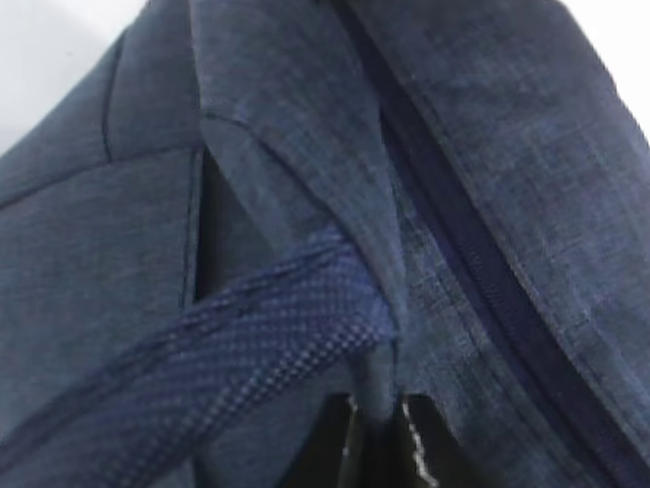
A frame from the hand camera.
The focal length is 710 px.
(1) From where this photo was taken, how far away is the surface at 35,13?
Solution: 321 mm.
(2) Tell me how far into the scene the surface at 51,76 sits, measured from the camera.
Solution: 319 mm.
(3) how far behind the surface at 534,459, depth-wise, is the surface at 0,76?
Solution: 196 mm.
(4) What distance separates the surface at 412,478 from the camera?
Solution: 89 mm.
